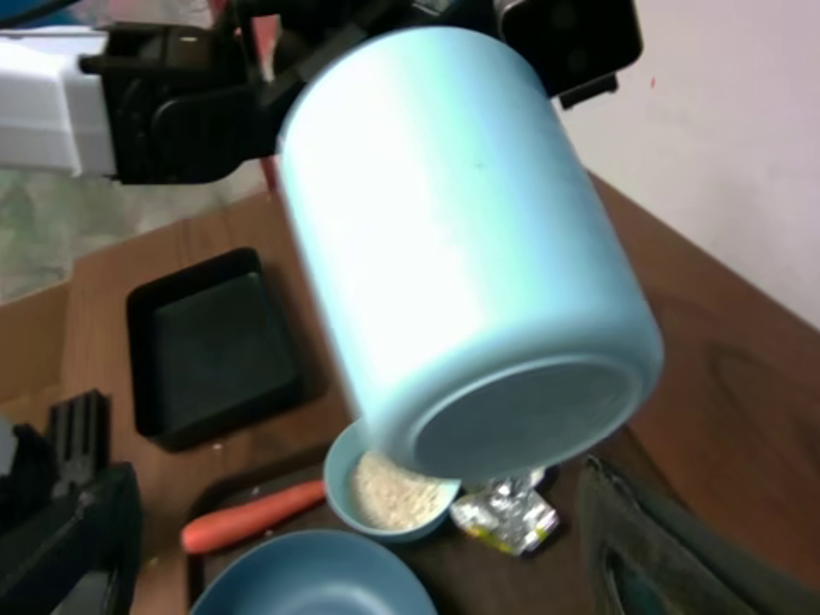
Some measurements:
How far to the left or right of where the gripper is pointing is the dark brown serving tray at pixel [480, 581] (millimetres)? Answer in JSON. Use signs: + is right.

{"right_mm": 92}

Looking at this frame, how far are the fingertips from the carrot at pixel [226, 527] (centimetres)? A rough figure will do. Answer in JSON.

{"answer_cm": 45}

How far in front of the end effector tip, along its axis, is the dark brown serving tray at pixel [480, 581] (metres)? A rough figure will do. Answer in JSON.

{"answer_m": 0.24}

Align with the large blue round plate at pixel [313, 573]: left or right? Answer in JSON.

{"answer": "left"}

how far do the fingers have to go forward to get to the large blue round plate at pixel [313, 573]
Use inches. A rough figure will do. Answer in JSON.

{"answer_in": 10}

